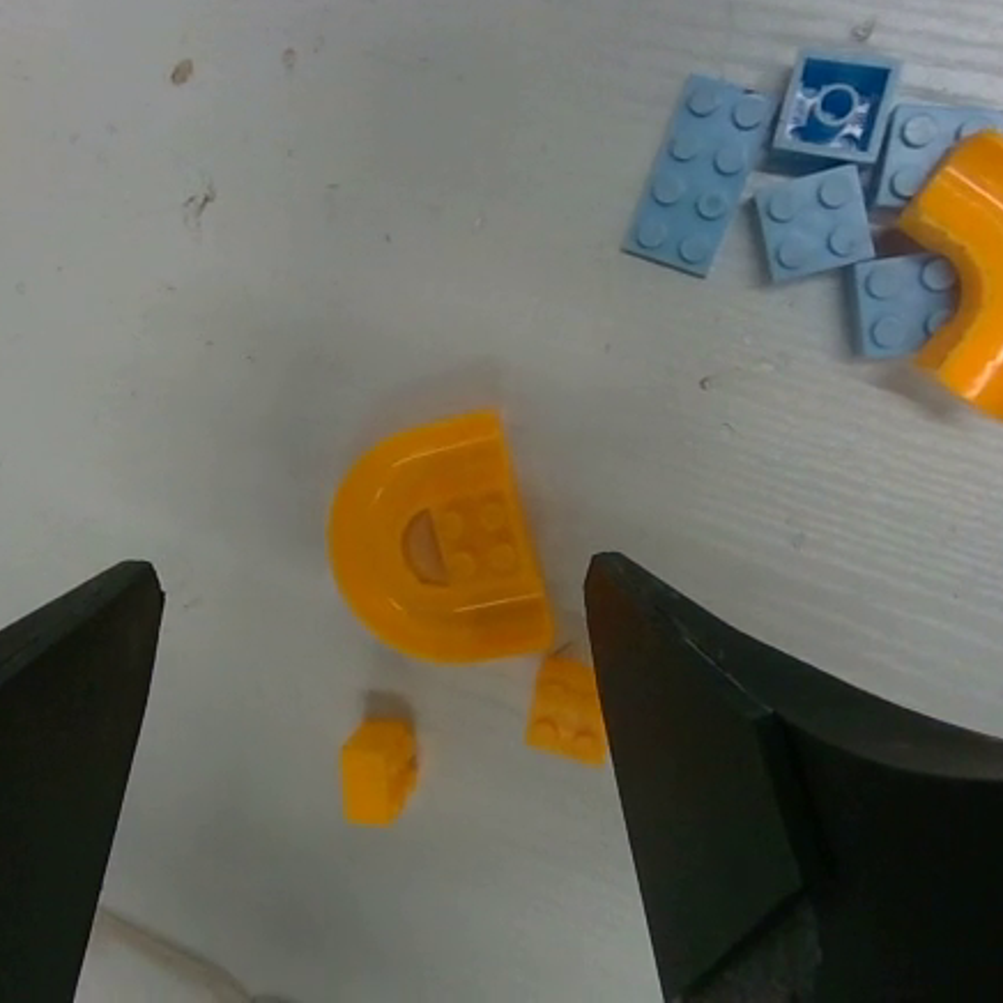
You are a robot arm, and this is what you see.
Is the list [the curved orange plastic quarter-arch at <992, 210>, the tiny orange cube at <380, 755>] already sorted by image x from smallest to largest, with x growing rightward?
No.

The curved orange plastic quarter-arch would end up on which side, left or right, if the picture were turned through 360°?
Right.

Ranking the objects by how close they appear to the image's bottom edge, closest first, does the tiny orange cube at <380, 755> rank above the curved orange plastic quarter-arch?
Yes.

